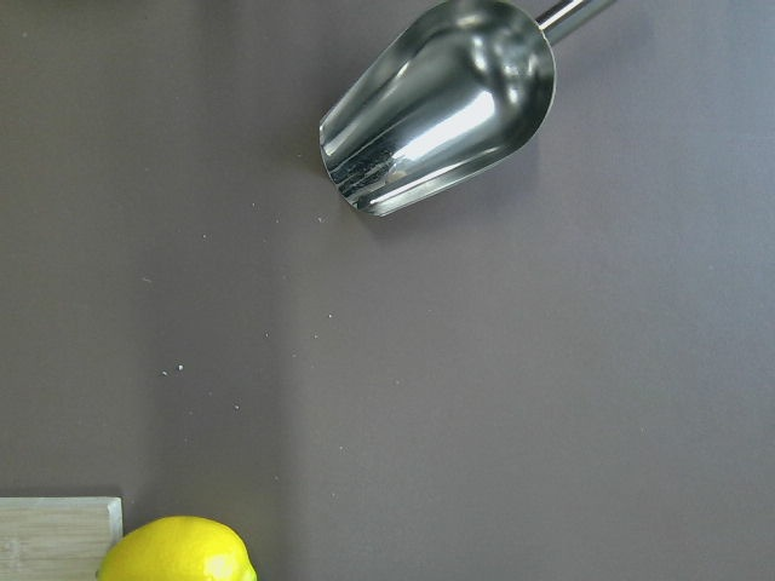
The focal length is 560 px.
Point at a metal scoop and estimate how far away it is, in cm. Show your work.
Location: (458, 93)
Endpoints: (408, 28), (524, 144)
Apparent span = √((524 − 408)² + (144 − 28)²) = 164 px
Actual span ≈ 9.6 cm
Distance from the camera = focal length × actual span ÷ apparent span = 560 × 9.6 ÷ 164 = 32.8 cm
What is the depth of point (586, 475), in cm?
37.2
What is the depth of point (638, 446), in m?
0.372
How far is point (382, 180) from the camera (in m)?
0.347
